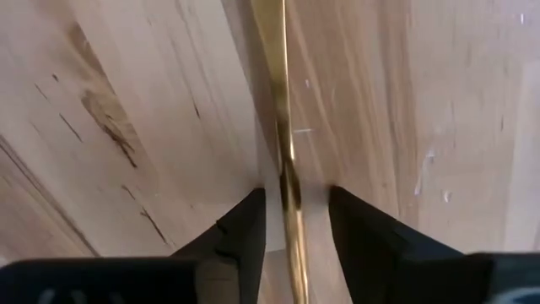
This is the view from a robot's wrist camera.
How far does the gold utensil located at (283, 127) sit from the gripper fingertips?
32 mm
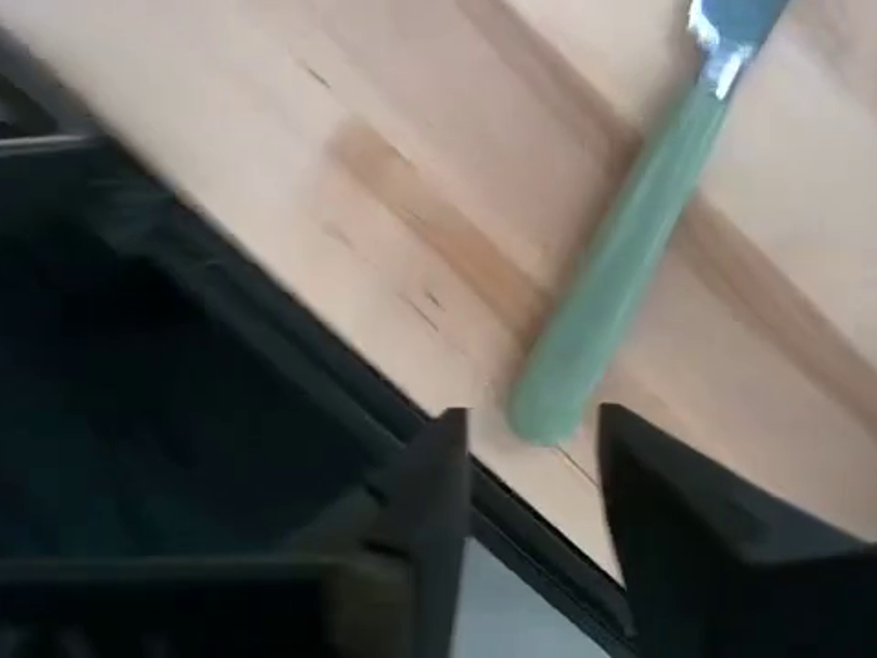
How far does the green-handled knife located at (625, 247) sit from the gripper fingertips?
60 mm
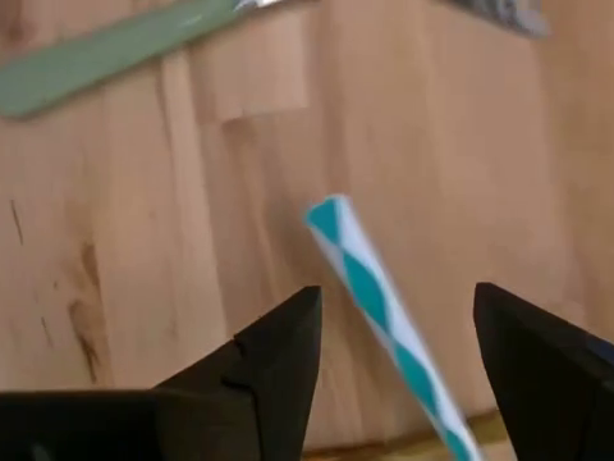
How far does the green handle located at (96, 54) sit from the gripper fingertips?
146 mm
